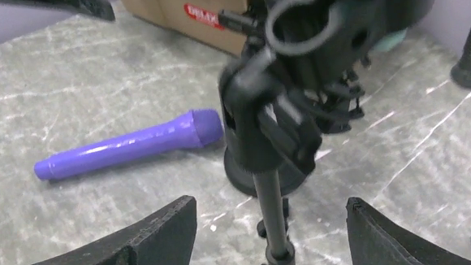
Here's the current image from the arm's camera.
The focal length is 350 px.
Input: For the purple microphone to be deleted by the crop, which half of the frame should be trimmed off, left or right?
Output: Left
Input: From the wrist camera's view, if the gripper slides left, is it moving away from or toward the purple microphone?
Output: Toward
